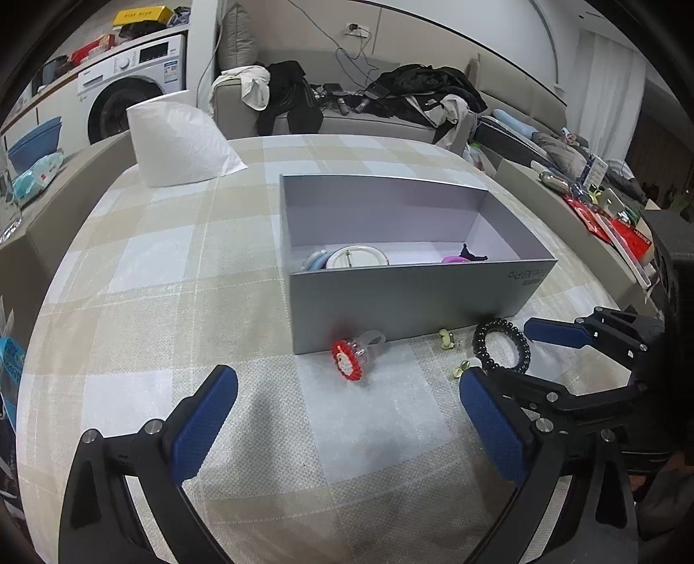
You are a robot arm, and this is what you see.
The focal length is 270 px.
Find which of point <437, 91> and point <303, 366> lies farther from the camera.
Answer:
Point <437, 91>
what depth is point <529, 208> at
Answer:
38.9 cm
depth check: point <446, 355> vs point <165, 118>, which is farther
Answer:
Point <165, 118>
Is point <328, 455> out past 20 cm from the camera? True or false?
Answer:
False
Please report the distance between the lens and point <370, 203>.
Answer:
19.3 cm
